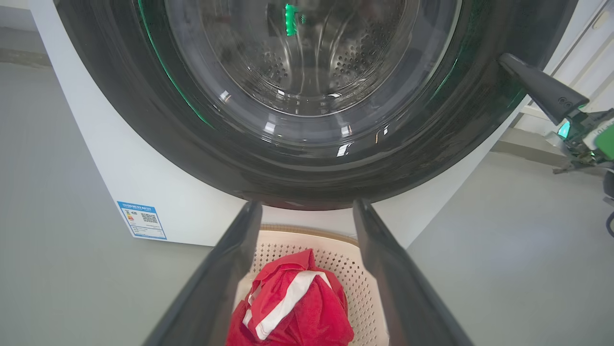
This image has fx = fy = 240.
**Can you tell me whether the basket at [355, 297] or the white washing machine at [158, 192] is closer to the camera? Tell me briefly.**
The white washing machine, I think.

**How much farther off is point [495, 211] than point [480, 65]? A rough figure will do. Tell me briefly.**
Just about 66 centimetres.

**How far into the scene is point [497, 177], counting from the camera? A rough figure will do. Tell me briefly.**
Depth: 113 centimetres.

**Check the photo: how much farther is point [486, 236] than point [66, 305]? A rough figure will do. Tell me briefly.**
42 centimetres more distance.

